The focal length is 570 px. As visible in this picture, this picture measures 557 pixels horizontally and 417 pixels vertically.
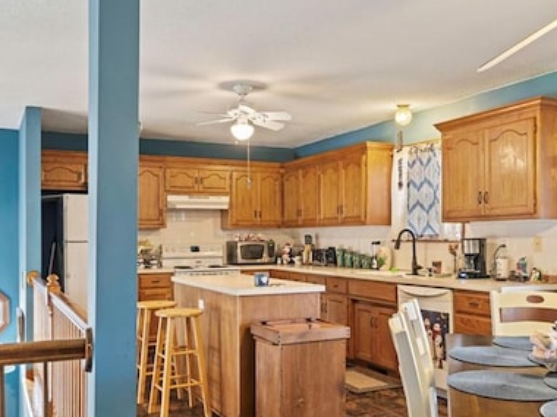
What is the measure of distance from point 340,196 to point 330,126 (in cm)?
81

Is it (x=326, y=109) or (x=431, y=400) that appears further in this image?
(x=326, y=109)

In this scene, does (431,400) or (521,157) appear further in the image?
(521,157)

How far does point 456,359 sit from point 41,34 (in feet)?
9.85

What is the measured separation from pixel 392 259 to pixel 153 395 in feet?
9.66

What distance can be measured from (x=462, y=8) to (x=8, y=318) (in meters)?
5.62

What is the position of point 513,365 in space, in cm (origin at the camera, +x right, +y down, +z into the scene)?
(92, 61, 218)

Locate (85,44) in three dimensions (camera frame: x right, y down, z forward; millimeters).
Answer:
(-1231, -1048, 3706)

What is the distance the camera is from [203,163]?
281 inches

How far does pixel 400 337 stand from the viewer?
6.17ft

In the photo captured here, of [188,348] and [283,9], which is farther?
[188,348]

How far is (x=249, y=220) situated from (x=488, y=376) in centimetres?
556

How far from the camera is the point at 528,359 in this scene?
88.3 inches

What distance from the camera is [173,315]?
3.95 m

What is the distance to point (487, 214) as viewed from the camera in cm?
454

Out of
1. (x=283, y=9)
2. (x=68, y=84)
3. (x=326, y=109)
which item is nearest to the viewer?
(x=283, y=9)

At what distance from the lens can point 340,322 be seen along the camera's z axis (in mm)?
5734

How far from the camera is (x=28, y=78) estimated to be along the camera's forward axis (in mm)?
4480

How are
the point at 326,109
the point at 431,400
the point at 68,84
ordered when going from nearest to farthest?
the point at 431,400 → the point at 68,84 → the point at 326,109

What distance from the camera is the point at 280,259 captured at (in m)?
7.58

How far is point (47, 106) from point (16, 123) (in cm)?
103

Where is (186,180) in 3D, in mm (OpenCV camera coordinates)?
(-1124, -339, 7041)

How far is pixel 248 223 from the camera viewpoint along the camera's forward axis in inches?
294
